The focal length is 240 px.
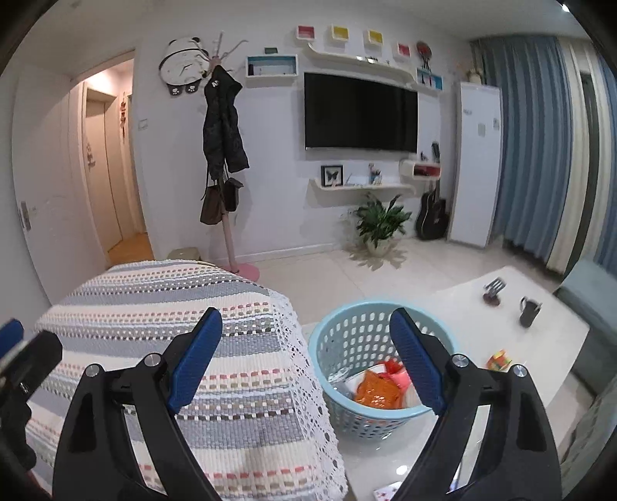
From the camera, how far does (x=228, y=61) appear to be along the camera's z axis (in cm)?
128.0

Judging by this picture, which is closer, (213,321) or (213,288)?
(213,321)

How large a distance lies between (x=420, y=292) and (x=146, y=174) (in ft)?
7.364

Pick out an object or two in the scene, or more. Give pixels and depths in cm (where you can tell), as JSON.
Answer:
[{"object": "glossy white table", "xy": [540, 328]}, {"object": "light-blue perforated plastic basket", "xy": [347, 339], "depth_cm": 48.9}, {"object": "orange snack wrapper", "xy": [376, 391], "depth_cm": 38.4}]

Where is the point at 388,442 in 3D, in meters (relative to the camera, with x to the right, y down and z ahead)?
(0.173, 0.412, 0.362)

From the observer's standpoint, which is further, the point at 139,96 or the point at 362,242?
the point at 362,242

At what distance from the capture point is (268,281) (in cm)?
174.3

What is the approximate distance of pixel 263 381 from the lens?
0.237 m

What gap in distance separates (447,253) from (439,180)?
80.4cm

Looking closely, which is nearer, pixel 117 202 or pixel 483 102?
pixel 483 102

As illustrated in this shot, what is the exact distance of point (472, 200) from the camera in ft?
6.395

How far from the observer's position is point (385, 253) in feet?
6.614

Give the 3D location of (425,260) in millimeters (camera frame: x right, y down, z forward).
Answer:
(1051, 90, 1953)

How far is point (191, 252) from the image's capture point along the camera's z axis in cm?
162.4

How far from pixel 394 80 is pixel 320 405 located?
7.813 feet

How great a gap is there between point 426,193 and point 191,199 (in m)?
2.214

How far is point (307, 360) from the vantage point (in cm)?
27.1

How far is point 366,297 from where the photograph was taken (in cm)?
154.2
